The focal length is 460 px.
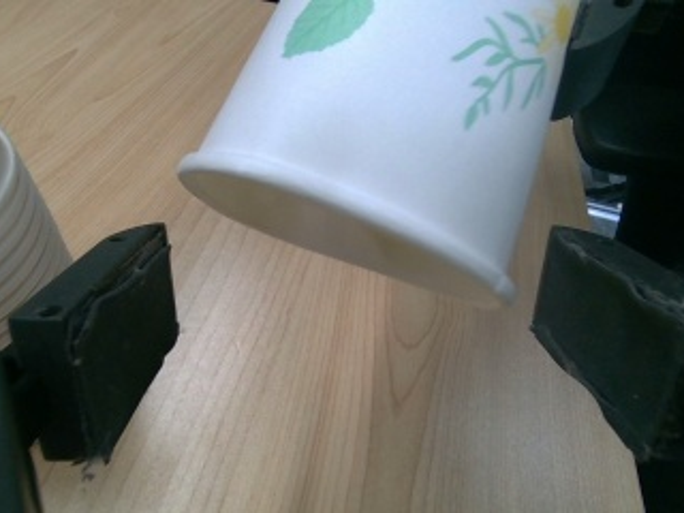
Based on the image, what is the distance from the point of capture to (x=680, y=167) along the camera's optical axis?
311 mm

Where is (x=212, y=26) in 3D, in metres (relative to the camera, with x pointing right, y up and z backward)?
(-0.113, 0.201, -0.398)

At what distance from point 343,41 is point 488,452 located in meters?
0.18

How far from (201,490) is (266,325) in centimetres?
7.3

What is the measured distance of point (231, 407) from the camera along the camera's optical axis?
7.37 inches

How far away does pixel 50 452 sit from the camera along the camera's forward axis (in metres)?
0.07

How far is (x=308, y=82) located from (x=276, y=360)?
0.522 ft

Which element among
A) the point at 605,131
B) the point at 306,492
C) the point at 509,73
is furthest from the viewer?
the point at 605,131

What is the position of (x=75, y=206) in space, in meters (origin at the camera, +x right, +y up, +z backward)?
(-0.147, 0.028, -0.248)

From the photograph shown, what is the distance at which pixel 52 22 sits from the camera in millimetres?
371

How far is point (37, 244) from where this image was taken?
132 mm

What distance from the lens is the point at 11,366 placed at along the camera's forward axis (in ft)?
0.21

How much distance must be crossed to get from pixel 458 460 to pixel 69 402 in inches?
6.29

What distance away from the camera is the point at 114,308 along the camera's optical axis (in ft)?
0.24

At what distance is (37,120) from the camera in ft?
0.95

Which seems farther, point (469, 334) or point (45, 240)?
point (469, 334)

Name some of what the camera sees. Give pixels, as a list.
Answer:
- paper cup [387, 140]

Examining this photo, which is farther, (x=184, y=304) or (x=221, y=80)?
(x=221, y=80)
